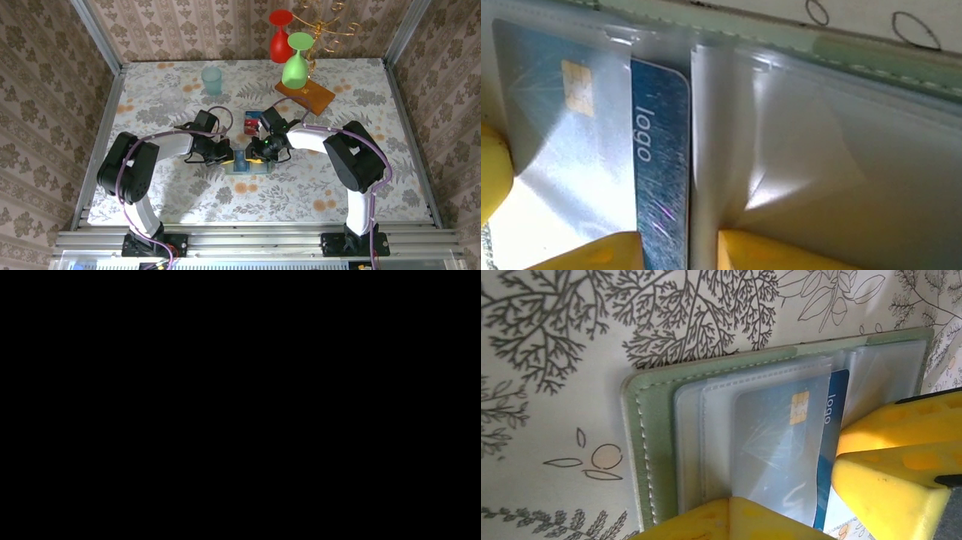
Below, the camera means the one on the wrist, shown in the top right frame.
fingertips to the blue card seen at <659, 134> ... 0.2 inches to the left; 0.9 inches up; 0.2 inches forward.
